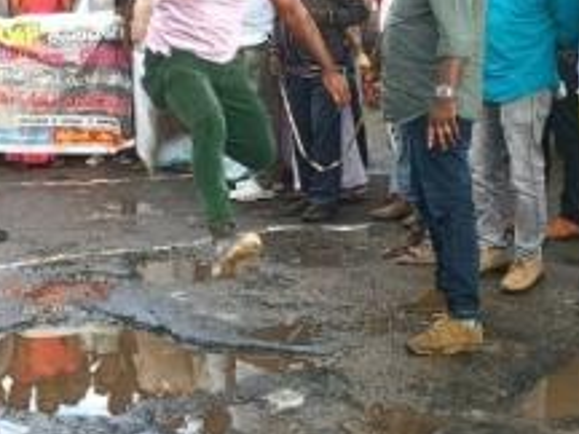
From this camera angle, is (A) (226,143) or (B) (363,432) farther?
(A) (226,143)

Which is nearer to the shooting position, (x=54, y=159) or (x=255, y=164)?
(x=255, y=164)

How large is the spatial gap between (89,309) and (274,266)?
47.3 inches

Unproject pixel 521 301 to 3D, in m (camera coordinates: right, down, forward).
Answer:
(1.02, 0.37, 6.38)

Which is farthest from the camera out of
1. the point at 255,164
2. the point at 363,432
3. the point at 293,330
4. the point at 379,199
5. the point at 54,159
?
the point at 54,159

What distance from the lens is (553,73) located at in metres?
6.47

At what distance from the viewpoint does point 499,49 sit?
6.36 meters

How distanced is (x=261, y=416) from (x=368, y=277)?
2217mm

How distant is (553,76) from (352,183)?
8.65ft

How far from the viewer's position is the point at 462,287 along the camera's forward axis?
5530mm

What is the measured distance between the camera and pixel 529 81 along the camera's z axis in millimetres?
6399

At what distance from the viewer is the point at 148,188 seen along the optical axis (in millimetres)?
9487

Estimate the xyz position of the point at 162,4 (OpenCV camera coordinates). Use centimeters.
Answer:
(-56, -95, 643)

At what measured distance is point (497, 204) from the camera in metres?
6.88

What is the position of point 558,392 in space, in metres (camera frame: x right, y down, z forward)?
(0.94, 0.61, 5.06)

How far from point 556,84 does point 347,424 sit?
2491 millimetres

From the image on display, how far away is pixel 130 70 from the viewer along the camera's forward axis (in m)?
10.8

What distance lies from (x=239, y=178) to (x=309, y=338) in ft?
12.2

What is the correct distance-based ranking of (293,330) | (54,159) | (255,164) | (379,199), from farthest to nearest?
(54,159), (379,199), (255,164), (293,330)

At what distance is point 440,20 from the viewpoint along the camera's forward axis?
5.35m

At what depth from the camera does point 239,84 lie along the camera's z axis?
21.7 ft

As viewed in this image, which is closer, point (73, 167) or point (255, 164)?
point (255, 164)

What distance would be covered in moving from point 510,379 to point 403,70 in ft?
4.20
